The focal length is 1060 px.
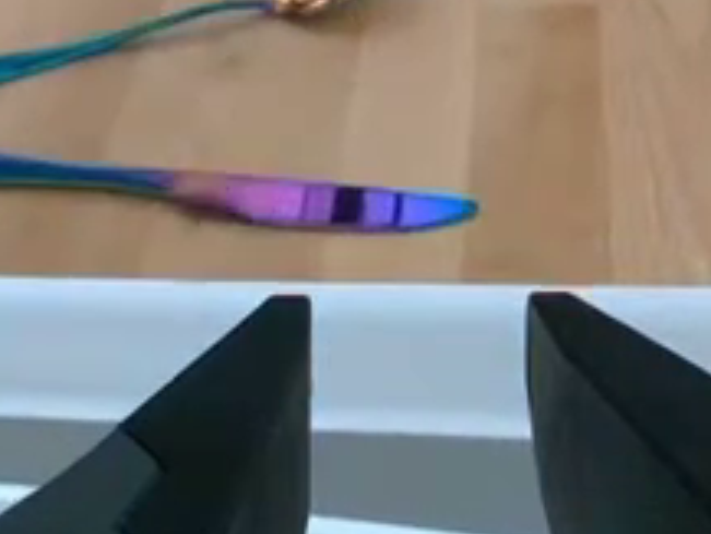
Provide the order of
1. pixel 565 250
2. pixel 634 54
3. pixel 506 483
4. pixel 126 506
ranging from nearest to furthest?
pixel 126 506, pixel 506 483, pixel 565 250, pixel 634 54

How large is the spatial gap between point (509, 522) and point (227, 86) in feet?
0.71

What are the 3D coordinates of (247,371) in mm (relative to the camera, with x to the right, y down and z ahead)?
(-8, 8, 84)

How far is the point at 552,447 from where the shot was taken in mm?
103

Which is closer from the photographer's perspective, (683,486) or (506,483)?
(683,486)

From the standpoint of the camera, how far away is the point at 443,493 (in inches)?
11.65

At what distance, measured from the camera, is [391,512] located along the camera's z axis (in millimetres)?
294

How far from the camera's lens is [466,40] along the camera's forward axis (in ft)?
1.39

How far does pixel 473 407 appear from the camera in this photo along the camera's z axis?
29.7 cm

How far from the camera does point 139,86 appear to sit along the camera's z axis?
431 millimetres

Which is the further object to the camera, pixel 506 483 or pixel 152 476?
pixel 506 483

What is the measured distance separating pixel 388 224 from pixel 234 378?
0.28m

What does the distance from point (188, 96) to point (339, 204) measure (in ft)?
0.31

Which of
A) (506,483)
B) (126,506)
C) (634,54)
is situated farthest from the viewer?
(634,54)

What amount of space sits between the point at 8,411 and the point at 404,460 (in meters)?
0.12

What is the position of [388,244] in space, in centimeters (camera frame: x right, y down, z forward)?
(1.1, -0.8, 35.9)

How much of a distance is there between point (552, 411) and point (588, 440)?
0.01 metres

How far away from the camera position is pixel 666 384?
0.08 m

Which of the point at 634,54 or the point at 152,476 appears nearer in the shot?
the point at 152,476

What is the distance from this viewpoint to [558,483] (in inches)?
4.00

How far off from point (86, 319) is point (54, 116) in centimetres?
15.5

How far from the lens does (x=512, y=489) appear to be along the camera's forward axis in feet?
0.96

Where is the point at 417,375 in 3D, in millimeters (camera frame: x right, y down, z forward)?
(17, 29, 291)
